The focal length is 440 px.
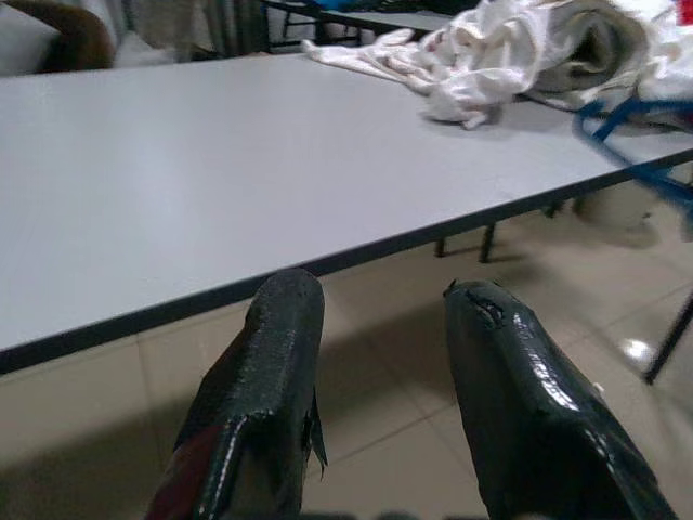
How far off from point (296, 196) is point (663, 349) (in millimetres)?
1068

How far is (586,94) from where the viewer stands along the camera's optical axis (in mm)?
519

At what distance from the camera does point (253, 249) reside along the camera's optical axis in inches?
11.28

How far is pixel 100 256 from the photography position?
0.280 m

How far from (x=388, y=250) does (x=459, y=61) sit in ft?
1.290

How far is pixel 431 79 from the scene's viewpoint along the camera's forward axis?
0.588 m

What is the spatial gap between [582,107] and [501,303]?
0.540 meters

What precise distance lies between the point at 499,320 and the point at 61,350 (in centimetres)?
24.1

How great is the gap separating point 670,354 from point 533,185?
0.927 metres

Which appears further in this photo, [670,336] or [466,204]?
[670,336]

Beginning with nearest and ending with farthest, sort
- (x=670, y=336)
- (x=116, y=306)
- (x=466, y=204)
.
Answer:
(x=116, y=306), (x=466, y=204), (x=670, y=336)

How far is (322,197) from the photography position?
1.112 feet

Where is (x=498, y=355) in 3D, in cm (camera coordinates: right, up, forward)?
(2.4, -1.5, 7.0)

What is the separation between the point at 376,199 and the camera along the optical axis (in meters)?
0.335

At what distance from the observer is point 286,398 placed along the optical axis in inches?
2.35

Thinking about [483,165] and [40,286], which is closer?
[40,286]

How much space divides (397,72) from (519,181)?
0.352m

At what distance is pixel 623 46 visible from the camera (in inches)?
19.86

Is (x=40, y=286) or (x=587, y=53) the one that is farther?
(x=587, y=53)

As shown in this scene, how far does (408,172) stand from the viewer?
0.371 meters

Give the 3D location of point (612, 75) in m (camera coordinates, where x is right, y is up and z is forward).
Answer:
(0.314, 0.221, 0.515)

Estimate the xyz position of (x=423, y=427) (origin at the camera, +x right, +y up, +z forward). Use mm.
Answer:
(159, -347, 916)

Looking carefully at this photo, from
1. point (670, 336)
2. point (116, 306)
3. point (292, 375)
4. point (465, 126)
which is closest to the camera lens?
point (292, 375)
